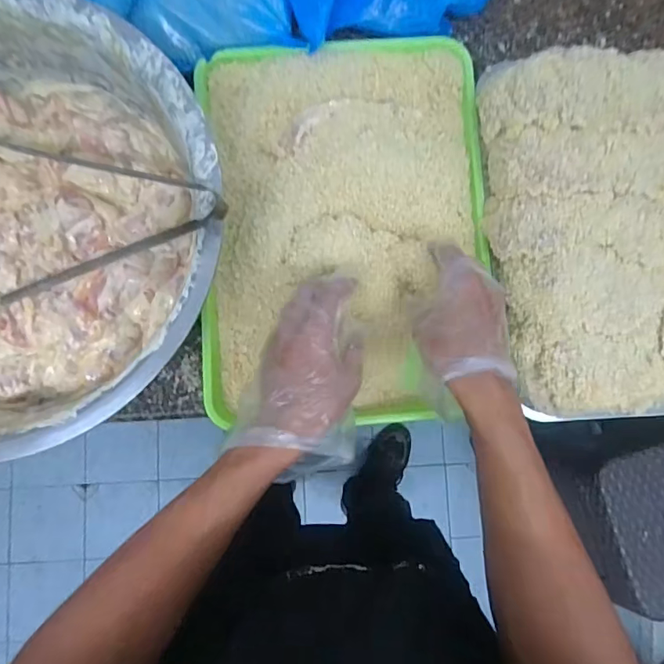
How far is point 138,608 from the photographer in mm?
319

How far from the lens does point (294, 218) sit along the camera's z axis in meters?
0.479

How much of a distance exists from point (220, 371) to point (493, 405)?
0.276 m

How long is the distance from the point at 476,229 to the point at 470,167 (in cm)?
6.7

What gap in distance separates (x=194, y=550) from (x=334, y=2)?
535mm

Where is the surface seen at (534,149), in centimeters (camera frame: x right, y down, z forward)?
(18.8, -16.9, 44.6)

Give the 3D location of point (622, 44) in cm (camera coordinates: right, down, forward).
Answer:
(34.9, -34.5, 57.7)

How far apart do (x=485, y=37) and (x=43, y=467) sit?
1.425 m

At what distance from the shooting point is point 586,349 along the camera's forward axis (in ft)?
1.427

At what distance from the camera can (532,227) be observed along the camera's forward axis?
1.449ft

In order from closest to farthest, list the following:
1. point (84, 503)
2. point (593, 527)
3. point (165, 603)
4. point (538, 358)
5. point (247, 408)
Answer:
1. point (165, 603)
2. point (247, 408)
3. point (538, 358)
4. point (593, 527)
5. point (84, 503)

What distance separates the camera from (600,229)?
1.465 feet

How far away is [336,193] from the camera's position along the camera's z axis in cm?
47.8

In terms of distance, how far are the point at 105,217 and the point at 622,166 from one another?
493 mm

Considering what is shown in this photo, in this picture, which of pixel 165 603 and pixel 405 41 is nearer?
pixel 165 603

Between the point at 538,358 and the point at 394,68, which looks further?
the point at 394,68

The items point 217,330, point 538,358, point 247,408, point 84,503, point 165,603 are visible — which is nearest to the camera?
point 165,603

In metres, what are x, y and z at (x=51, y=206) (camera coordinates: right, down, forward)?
(-0.274, -0.122, 0.468)

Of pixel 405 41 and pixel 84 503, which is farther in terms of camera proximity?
pixel 84 503

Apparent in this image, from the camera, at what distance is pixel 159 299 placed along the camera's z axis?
0.470 metres

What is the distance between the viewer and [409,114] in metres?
0.526

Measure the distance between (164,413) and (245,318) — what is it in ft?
0.444

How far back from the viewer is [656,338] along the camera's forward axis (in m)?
0.439
